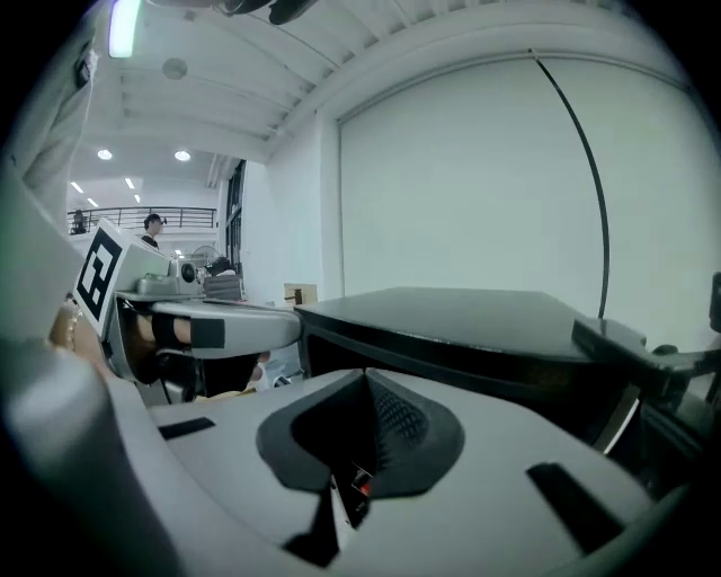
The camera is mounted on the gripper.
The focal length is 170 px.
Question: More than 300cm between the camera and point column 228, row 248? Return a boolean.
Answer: True

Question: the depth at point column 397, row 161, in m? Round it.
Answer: It's 1.02m away.

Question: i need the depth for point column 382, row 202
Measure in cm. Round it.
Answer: About 114cm from the camera.

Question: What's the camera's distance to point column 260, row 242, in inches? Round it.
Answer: Roughly 78in.

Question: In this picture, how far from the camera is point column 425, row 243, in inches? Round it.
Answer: The camera is 39in from point column 425, row 243.

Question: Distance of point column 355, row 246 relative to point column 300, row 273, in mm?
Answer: My estimate is 570mm.

